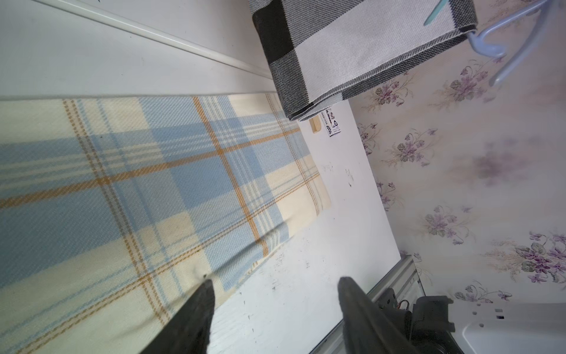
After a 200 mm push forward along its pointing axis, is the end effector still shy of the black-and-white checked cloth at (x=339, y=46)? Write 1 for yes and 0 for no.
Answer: 1
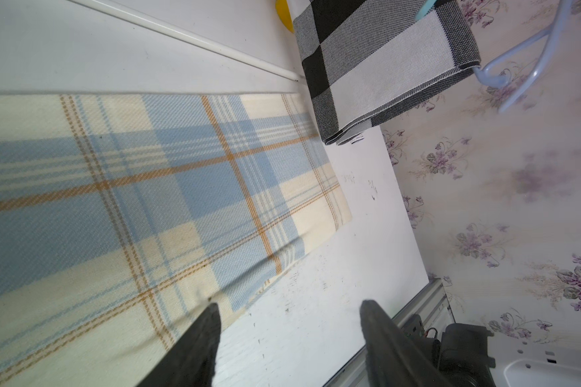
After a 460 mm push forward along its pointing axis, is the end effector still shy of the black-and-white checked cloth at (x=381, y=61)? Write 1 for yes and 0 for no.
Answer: 0
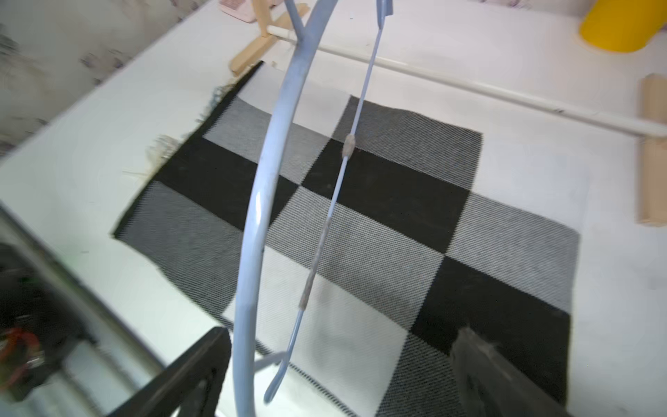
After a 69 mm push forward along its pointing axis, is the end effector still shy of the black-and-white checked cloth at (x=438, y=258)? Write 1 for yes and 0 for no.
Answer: 1
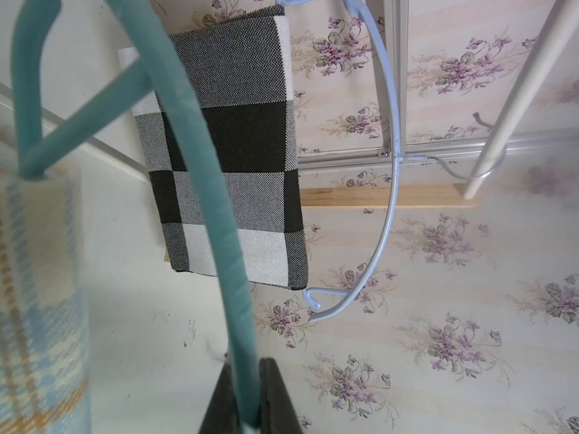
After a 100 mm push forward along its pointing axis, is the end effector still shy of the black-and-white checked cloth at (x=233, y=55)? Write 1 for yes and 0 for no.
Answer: 1
